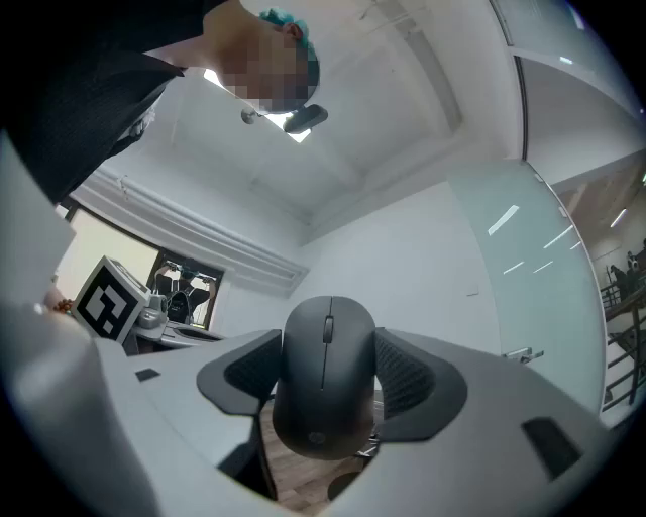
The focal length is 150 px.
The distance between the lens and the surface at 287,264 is 207.3 centimetres.
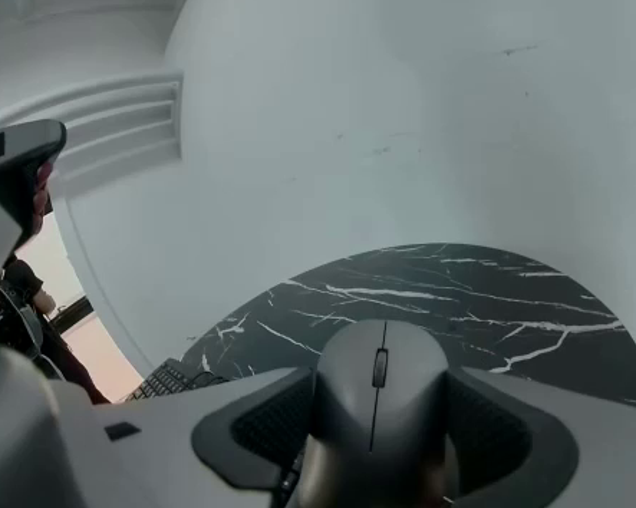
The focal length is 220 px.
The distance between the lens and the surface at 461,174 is 42.1 centimetres.
